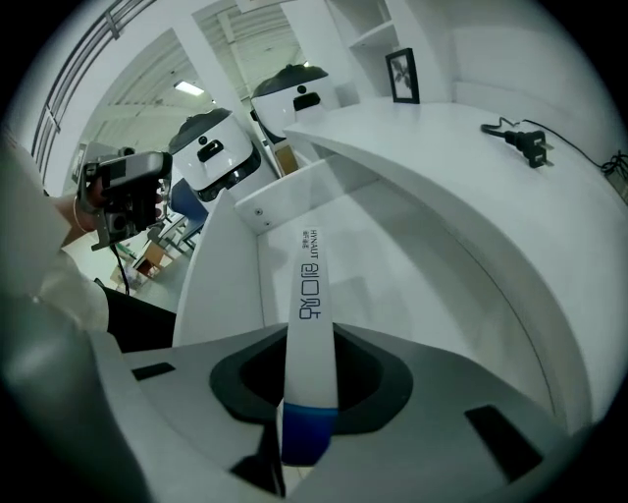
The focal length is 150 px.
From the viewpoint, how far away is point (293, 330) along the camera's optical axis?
0.089 m

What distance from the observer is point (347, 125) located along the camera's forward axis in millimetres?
170

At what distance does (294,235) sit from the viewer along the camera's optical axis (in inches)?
10.58

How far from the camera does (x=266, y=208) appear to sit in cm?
26.7

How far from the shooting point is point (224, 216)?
0.208 m

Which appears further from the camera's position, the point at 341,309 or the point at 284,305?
the point at 284,305

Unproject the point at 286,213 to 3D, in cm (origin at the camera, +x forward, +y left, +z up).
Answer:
(28.5, 5.3, 7.3)

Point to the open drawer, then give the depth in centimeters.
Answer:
[421,275], 15.6 centimeters

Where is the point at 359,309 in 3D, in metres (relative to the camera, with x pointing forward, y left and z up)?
(0.161, -0.054, -0.069)

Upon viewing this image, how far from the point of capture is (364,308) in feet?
0.526

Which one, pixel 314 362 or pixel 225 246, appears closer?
pixel 314 362

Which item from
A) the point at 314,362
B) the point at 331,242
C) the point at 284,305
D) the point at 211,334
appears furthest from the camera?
the point at 331,242

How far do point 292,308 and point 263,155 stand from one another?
49.76 inches

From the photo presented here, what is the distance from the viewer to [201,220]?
1.267 metres

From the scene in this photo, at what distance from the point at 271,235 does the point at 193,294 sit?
0.655ft

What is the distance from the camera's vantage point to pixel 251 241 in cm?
27.0

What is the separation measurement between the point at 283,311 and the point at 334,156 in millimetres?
262

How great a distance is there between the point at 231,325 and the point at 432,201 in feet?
0.627
